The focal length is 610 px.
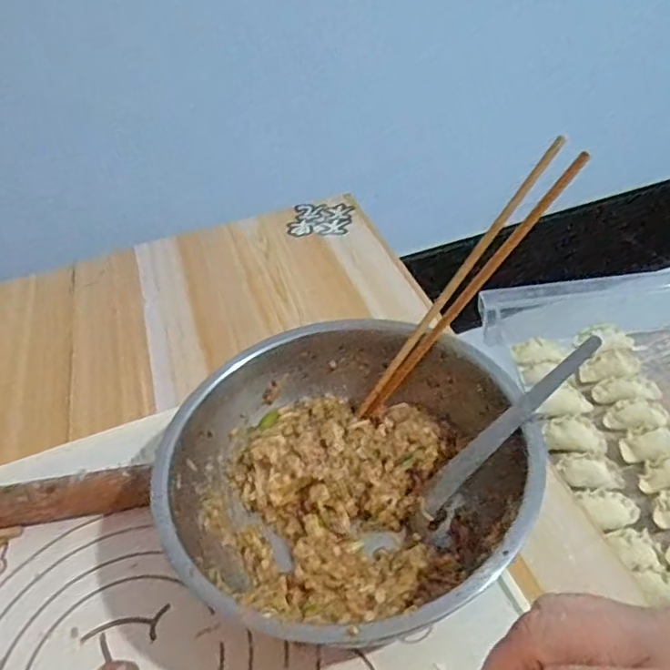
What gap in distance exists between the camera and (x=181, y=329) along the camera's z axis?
0.60 metres

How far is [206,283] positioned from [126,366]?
128 millimetres

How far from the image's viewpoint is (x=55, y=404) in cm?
54.9

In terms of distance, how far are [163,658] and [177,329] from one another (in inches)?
12.33

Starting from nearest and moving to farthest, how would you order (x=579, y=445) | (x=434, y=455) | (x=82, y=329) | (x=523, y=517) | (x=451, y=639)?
(x=523, y=517) < (x=451, y=639) < (x=434, y=455) < (x=579, y=445) < (x=82, y=329)

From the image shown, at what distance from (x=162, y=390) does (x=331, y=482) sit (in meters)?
0.21

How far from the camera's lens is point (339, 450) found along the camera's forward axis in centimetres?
42.4

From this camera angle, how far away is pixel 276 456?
16.91 inches

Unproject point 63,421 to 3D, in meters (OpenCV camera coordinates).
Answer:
(-0.236, 0.075, 0.530)

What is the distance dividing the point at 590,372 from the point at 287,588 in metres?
0.39

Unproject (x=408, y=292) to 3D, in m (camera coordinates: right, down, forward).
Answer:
(0.073, -0.042, 0.608)

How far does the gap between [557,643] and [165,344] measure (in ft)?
1.53

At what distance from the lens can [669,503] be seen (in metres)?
0.49

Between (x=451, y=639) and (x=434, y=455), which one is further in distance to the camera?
(x=434, y=455)

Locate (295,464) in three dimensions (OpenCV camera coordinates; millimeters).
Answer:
(-27, 90, 423)

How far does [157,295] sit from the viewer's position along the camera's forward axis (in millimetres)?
654

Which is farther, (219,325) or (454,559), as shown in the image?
(219,325)

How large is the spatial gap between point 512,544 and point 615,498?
0.787ft

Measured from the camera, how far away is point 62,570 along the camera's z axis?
0.42m

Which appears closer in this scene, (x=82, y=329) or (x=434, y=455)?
(x=434, y=455)

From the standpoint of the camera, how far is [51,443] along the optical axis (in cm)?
51.1

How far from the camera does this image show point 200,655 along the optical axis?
0.37 meters

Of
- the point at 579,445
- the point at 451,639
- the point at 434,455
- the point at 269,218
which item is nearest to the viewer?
the point at 451,639
